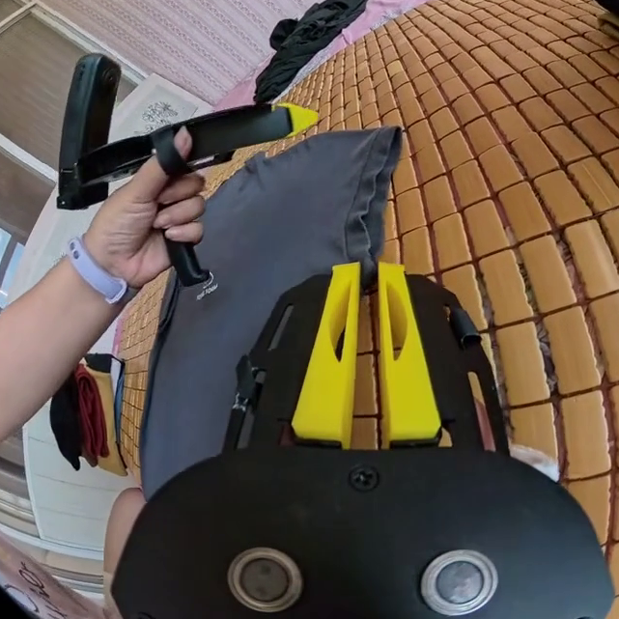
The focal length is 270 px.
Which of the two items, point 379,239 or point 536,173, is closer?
point 536,173

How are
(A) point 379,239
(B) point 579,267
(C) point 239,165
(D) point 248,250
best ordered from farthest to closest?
(C) point 239,165 → (D) point 248,250 → (A) point 379,239 → (B) point 579,267

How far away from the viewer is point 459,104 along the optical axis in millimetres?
162

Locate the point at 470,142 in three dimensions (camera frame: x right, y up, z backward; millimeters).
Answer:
(116, 121, -150)

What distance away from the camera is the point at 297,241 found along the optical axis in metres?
0.257

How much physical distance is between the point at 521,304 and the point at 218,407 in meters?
0.275

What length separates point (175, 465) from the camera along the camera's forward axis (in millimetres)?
322

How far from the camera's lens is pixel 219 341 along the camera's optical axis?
0.307 metres

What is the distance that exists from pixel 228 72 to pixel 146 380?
175.9 cm

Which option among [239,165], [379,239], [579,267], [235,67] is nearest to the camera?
[579,267]

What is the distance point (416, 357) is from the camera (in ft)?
0.241

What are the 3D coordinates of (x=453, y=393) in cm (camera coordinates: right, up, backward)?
(3.7, -2.3, -6.4)

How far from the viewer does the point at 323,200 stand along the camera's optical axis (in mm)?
249

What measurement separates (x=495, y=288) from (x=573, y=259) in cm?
4.5

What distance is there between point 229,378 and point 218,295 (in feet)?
0.396

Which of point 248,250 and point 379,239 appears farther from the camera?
point 248,250

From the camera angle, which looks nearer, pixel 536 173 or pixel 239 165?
pixel 536 173

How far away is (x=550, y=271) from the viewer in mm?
98

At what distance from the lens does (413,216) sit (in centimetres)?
17.4

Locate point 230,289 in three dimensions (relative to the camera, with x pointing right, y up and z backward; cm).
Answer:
(-9.7, 2.2, -32.8)

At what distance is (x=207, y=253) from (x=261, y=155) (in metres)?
0.180

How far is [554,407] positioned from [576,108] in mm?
195

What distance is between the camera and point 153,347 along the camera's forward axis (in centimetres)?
47.2
